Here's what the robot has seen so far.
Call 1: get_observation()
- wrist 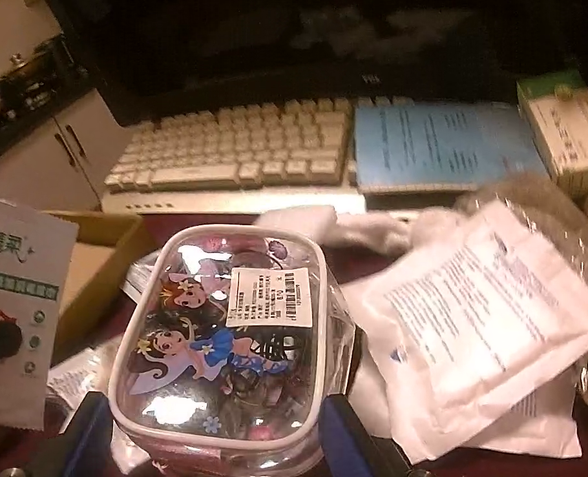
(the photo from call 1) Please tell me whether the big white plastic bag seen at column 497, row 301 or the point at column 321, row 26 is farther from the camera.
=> The point at column 321, row 26.
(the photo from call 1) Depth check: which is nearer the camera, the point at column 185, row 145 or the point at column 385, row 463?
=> The point at column 385, row 463.
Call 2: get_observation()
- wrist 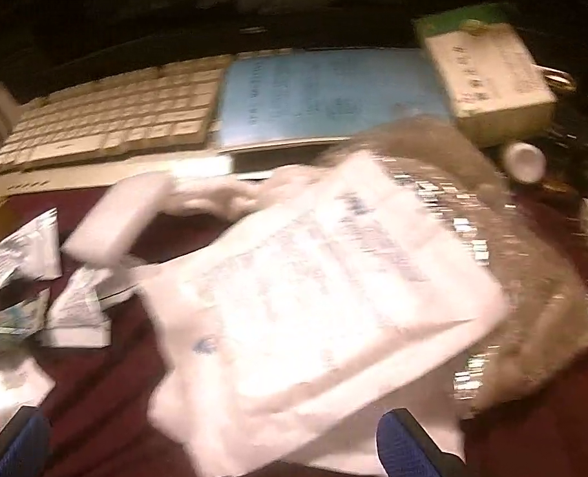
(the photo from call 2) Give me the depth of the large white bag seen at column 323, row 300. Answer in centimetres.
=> About 15.8 centimetres.
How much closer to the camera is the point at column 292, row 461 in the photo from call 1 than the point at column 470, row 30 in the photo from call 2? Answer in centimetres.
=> 13.9 centimetres.
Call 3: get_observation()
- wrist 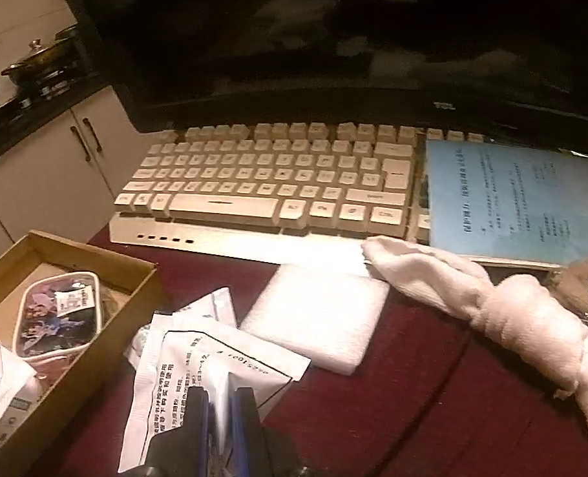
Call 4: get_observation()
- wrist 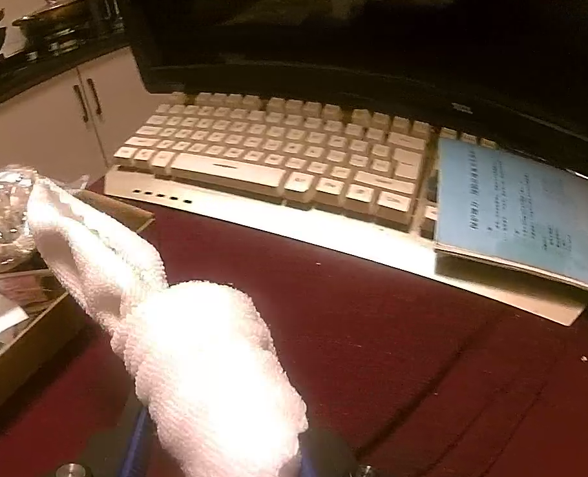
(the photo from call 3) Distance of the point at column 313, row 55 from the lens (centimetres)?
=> About 33.4 centimetres.
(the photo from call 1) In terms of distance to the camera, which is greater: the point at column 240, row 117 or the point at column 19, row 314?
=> The point at column 240, row 117.
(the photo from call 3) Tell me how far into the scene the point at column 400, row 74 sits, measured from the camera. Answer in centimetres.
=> About 31.9 centimetres.
